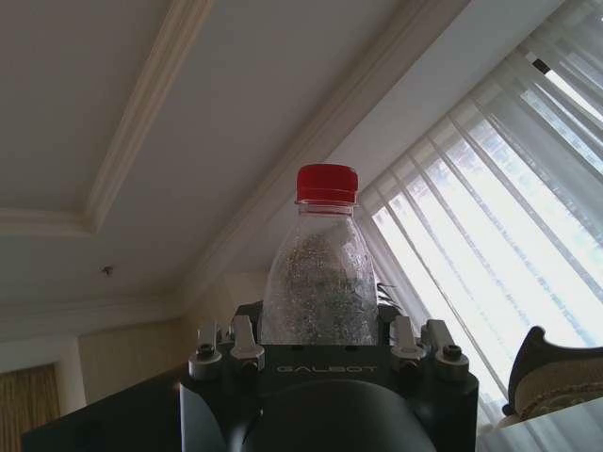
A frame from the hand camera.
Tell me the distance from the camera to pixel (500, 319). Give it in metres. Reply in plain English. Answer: Maybe 2.35m.
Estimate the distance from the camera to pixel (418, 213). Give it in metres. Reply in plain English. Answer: That's 2.77m.
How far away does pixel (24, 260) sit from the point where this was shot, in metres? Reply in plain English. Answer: Estimated at 2.21m.
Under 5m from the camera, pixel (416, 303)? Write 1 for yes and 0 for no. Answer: 1
